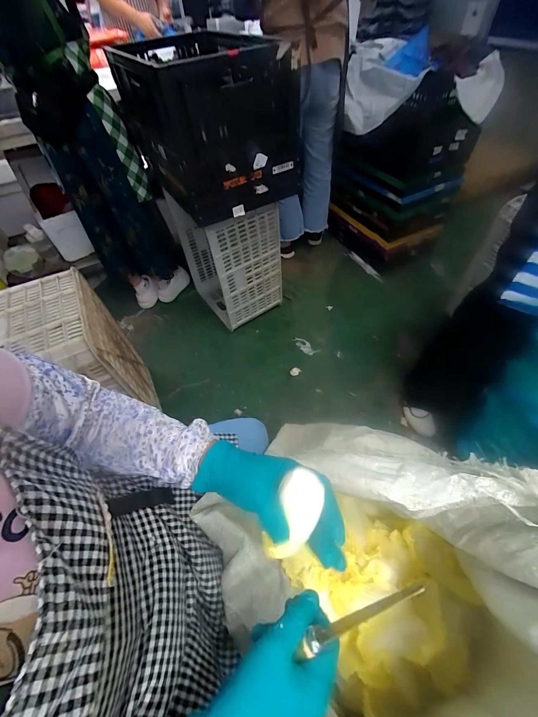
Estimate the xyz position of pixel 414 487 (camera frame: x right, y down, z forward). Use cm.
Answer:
(18.0, 15.9, 35.5)

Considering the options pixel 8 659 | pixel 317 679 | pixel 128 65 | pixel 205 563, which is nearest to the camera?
pixel 8 659

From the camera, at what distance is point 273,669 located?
23.5cm

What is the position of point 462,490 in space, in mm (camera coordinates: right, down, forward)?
(225, 154, 335)

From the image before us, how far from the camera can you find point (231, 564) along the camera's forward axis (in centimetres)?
42.1

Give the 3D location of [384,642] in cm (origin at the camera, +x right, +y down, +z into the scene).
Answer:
(17.5, 42.9, 43.5)

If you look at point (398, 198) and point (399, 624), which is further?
point (398, 198)

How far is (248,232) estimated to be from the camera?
1.241 meters

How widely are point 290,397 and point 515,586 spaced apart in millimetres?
1027

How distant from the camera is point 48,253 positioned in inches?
67.26

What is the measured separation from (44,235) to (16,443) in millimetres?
1969

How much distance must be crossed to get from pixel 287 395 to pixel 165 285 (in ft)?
3.471

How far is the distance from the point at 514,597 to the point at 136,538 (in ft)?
1.424

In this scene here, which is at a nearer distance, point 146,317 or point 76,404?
point 76,404

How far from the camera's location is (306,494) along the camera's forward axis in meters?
0.274

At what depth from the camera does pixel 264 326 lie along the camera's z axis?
1592 millimetres

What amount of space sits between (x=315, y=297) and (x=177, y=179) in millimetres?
927

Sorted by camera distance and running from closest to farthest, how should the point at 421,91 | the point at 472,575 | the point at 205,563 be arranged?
the point at 472,575 < the point at 205,563 < the point at 421,91

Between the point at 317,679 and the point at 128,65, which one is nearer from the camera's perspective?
the point at 317,679

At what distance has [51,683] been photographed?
0.530 feet

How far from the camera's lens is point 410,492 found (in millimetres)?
350

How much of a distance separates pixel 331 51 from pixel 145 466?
203.0cm

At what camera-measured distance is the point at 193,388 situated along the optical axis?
4.421 ft
